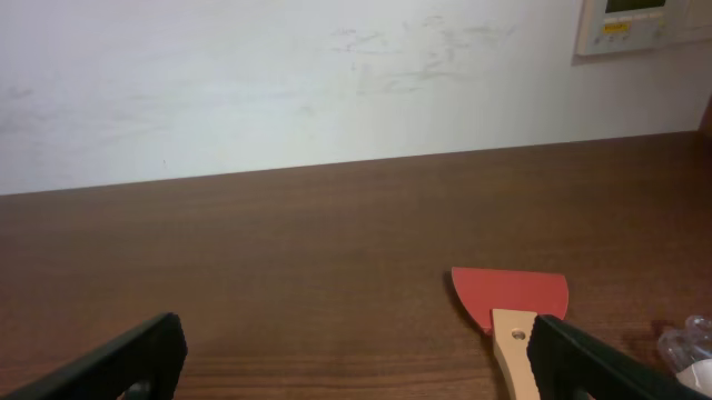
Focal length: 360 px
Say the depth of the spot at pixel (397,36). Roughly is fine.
54 centimeters
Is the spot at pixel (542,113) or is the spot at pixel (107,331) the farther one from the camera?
The spot at pixel (542,113)
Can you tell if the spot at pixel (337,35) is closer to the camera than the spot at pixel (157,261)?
No
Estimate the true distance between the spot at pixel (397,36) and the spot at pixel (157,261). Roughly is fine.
45 centimeters
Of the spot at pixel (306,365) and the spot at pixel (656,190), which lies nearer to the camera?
The spot at pixel (306,365)
